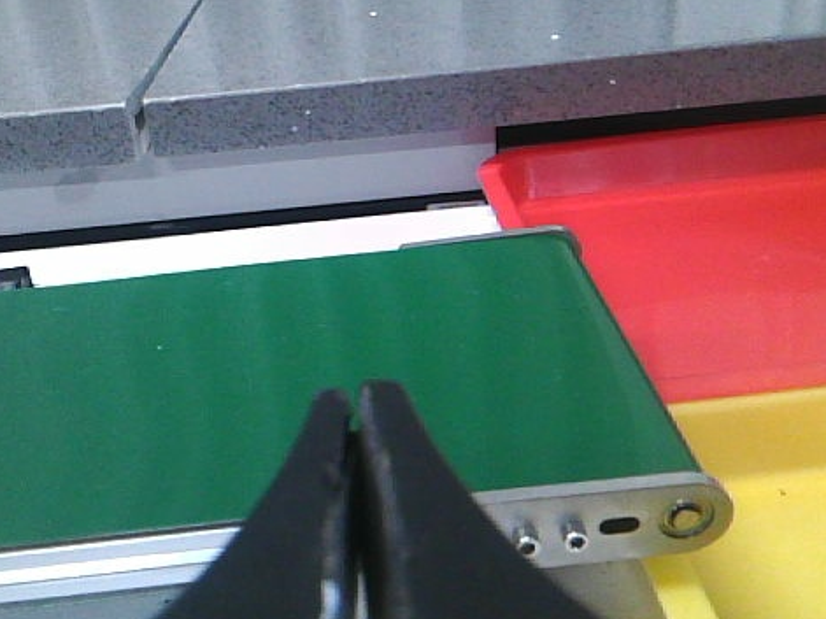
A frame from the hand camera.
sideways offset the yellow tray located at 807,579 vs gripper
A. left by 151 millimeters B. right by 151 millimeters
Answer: B
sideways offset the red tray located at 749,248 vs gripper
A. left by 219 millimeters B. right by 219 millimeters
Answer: B
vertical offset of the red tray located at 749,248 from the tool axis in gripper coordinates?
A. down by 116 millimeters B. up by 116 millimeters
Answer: A
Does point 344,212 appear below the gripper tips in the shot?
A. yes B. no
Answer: B
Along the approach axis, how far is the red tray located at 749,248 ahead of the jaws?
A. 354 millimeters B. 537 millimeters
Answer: A
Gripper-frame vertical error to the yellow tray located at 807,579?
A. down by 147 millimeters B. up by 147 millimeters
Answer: A
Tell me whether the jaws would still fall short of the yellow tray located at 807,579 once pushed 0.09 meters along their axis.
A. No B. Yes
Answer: B
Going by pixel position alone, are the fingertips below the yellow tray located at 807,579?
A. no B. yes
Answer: A
